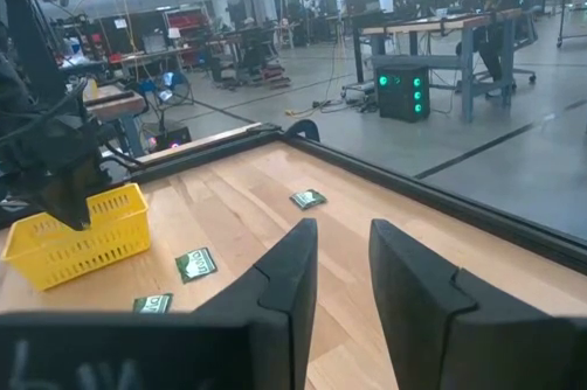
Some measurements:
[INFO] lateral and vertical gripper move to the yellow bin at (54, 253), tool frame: left 29.1 centimeters, down 16.8 centimeters
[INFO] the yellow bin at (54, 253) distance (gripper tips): 42.5 centimeters
